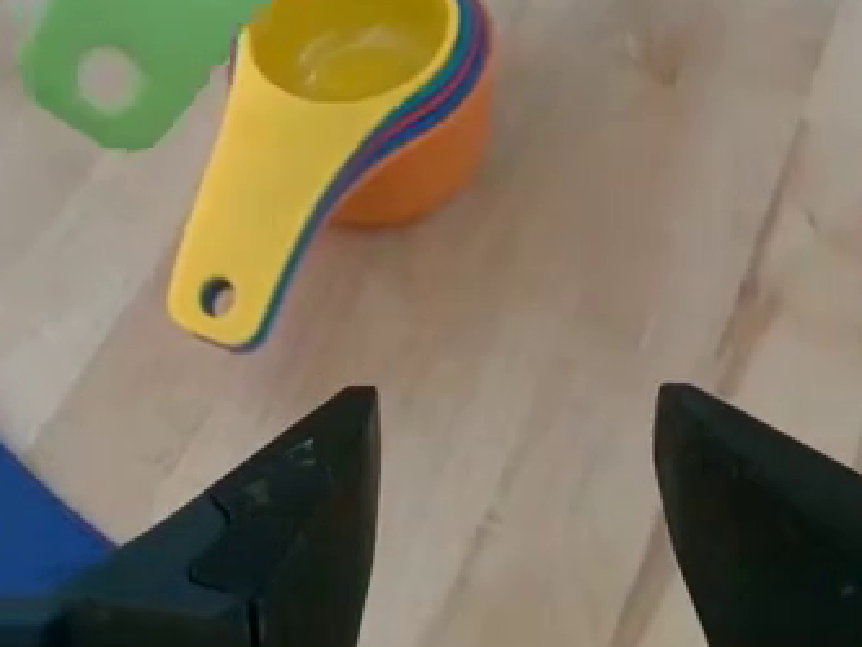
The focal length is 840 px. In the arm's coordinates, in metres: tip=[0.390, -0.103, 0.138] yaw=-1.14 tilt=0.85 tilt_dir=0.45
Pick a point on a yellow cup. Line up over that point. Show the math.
Yellow cup: at (355, 29)
Where the gripper would land: (496, 601)
Offset right in the picture ≈ -0.042 m
Offset up in the picture ≈ 0.170 m
Picture right, in the arm's axes = (cos(yaw), sin(yaw)) = (cos(-1.14), sin(-1.14)) = (0.418, -0.909)
Picture up, in the arm's axes = (-sin(yaw), cos(yaw)) = (0.909, 0.418)
Move = offset right * picture right + offset up * picture up = -0.042 * (0.418, -0.909) + 0.170 * (0.909, 0.418) = (0.137, 0.109) m
Target = tip + move = (0.390, -0.103) + (0.137, 0.109) = (0.527, 0.006) m
Length of the move = sqrt(0.137^2 + 0.109^2) = 0.175 m
Already lined up (within 0.02 m)? 0.175 >= 0.02, so no
